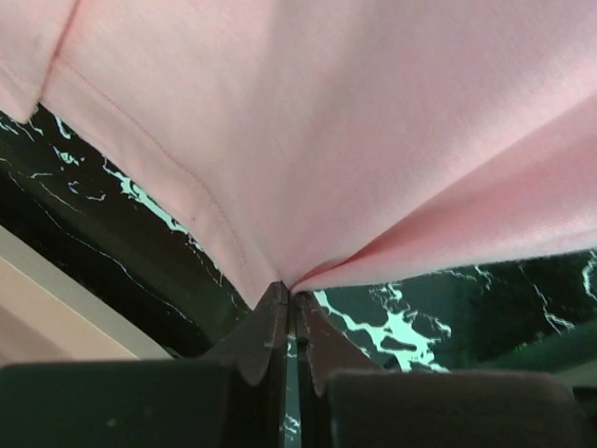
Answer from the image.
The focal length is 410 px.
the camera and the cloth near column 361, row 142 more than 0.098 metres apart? yes
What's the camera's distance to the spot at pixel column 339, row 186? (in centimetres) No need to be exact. 16 centimetres
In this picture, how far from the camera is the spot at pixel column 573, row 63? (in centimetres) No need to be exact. 12 centimetres
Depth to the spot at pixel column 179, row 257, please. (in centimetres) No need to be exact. 22 centimetres
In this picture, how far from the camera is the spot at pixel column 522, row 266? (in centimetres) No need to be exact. 16 centimetres
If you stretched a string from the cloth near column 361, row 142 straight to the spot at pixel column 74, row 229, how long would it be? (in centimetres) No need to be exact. 18 centimetres
